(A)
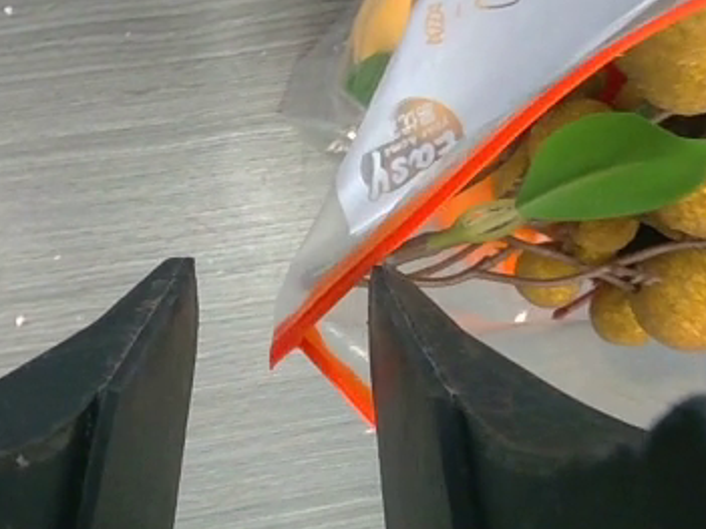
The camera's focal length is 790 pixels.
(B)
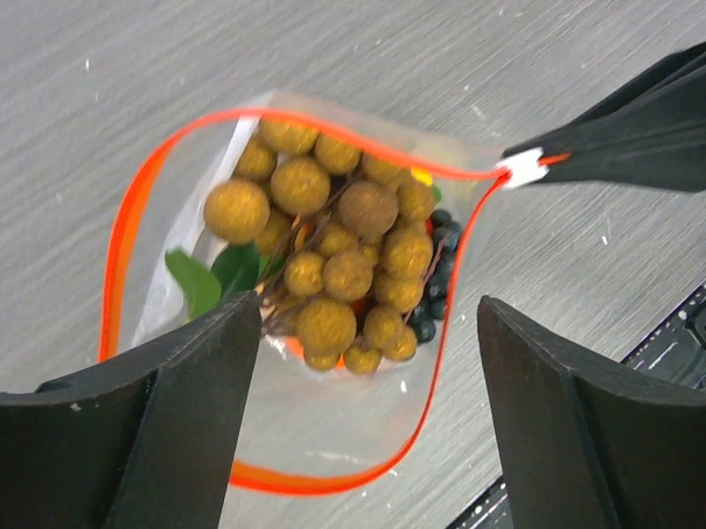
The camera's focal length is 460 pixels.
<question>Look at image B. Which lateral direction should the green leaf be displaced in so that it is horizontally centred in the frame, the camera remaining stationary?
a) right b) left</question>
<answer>a) right</answer>
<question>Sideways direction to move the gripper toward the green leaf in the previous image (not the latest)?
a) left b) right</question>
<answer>b) right</answer>
